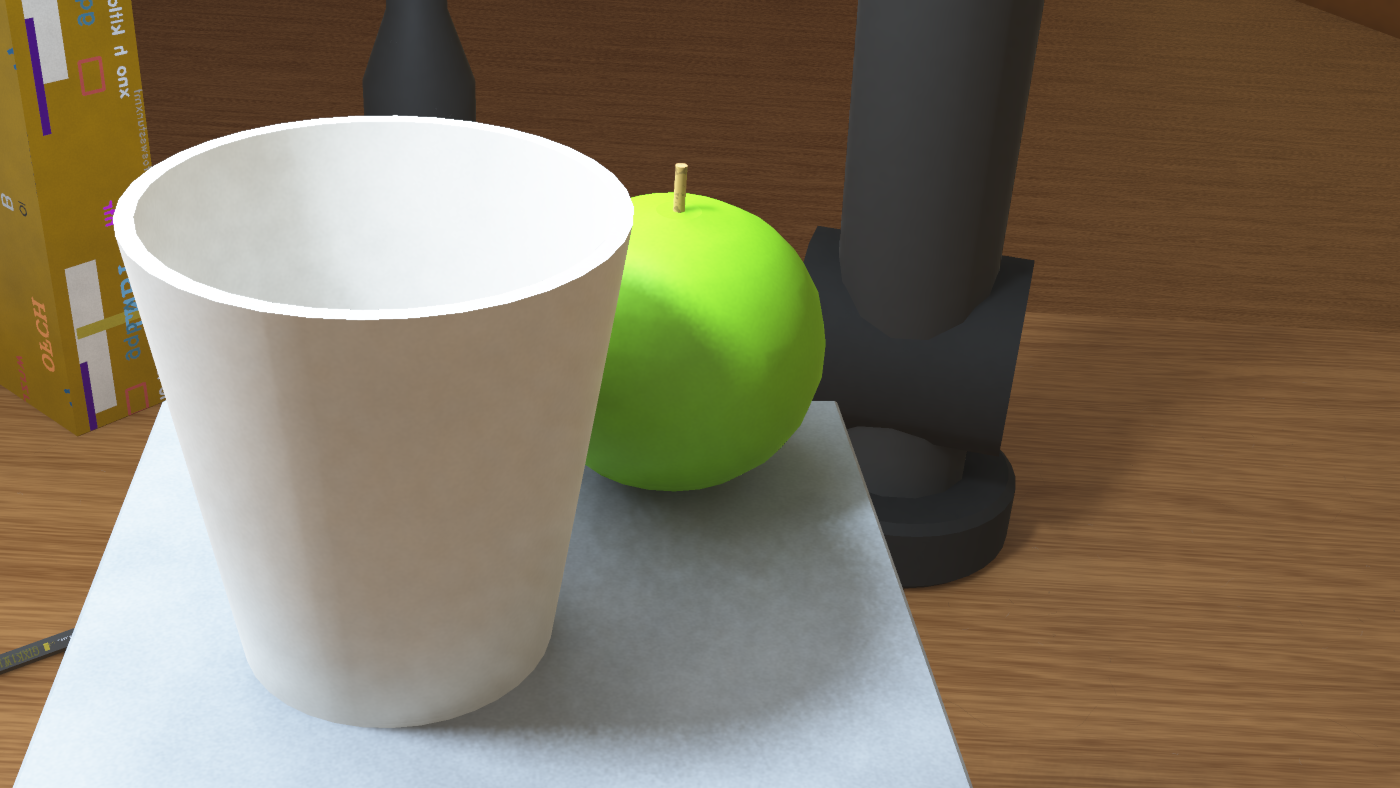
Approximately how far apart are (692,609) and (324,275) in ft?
0.319

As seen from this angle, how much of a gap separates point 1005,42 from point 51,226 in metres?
0.436

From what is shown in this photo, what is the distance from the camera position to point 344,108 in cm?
290.3

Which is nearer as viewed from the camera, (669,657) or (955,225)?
(669,657)

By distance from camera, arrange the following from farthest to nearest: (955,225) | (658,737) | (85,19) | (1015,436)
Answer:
1. (1015,436)
2. (85,19)
3. (955,225)
4. (658,737)

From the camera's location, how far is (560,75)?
314.4 cm

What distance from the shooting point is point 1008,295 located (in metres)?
0.647

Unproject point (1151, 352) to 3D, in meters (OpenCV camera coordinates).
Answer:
(0.266, -0.024, 0.907)

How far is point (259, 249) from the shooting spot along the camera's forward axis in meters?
0.285

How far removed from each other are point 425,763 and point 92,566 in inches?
18.02

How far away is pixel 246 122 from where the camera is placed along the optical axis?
2810 millimetres

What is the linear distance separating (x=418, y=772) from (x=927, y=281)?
0.401m

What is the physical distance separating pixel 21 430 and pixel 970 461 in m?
0.463

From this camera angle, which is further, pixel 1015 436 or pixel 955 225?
pixel 1015 436

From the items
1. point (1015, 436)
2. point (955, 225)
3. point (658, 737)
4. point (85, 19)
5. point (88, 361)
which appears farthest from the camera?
point (1015, 436)

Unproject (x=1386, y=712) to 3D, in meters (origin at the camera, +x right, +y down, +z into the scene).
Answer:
(0.284, 0.132, 0.638)

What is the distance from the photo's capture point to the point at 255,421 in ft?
0.768

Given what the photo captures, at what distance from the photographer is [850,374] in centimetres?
65.6

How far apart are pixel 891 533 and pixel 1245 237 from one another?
215.3cm

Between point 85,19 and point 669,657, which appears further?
point 85,19

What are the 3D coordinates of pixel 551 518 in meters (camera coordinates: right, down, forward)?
(-0.026, 0.022, 0.266)

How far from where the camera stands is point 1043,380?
86.9 cm

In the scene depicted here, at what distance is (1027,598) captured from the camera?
2.268 ft
